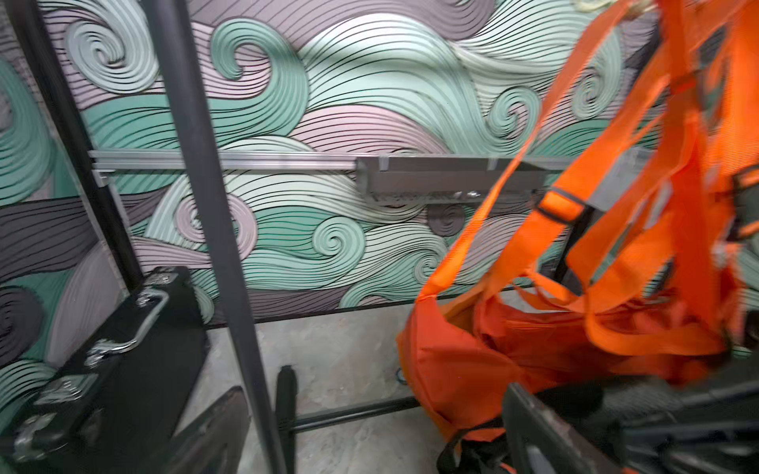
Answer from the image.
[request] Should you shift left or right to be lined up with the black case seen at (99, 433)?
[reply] Left
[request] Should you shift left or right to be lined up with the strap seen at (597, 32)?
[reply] Right
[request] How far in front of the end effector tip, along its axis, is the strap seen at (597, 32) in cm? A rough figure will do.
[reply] 20 centimetres
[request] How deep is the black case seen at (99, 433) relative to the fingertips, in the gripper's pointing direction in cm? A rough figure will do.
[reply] 11 centimetres
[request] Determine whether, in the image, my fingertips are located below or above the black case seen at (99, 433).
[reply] Above
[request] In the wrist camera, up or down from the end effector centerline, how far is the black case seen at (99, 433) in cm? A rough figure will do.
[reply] Down 22 centimetres
